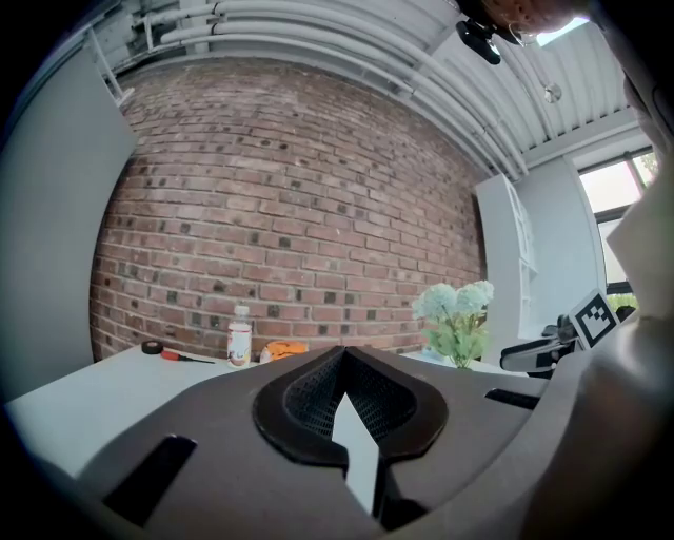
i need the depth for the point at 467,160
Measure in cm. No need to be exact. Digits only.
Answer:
114
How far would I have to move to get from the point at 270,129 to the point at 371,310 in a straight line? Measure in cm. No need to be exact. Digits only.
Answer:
89
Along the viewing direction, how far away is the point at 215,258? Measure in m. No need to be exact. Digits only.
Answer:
0.44
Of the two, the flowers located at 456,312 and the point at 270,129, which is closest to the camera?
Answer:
flowers located at 456,312
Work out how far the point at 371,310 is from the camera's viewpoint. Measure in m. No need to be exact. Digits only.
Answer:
0.62
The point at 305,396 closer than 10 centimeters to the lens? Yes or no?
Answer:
Yes
